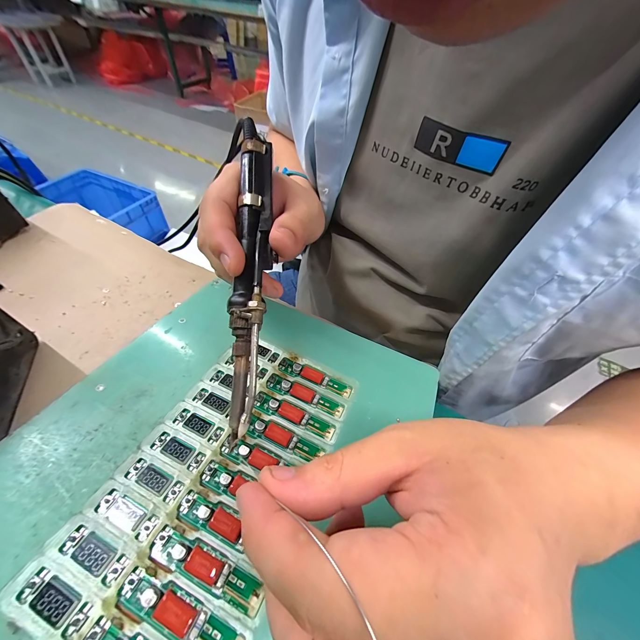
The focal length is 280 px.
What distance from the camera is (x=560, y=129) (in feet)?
0.456

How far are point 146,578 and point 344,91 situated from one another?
0.998ft

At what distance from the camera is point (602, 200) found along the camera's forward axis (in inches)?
5.09

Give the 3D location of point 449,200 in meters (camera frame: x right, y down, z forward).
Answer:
(0.089, -0.082, 0.192)

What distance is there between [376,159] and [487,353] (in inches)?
6.53

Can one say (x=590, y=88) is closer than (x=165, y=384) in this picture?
Yes

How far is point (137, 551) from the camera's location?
5.03 inches

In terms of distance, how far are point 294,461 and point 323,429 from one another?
0.028 metres

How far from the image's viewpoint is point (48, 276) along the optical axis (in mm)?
283

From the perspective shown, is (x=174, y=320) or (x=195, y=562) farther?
(x=174, y=320)

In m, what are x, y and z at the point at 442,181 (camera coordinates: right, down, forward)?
(0.083, -0.094, 0.190)

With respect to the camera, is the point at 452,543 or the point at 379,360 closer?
the point at 452,543

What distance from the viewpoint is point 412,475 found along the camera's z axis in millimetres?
108

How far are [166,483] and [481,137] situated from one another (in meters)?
0.261

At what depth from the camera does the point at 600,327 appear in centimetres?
17.5

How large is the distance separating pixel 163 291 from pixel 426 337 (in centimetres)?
25.9

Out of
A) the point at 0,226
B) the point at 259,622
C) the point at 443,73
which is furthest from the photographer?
the point at 0,226

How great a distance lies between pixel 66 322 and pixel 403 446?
303mm

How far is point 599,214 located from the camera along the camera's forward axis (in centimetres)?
13.2

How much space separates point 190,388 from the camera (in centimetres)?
18.7

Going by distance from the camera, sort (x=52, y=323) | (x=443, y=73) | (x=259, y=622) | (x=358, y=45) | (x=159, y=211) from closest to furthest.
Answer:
(x=259, y=622) → (x=443, y=73) → (x=358, y=45) → (x=52, y=323) → (x=159, y=211)

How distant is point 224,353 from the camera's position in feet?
0.691

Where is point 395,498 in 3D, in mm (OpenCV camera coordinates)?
(30, 71, 111)
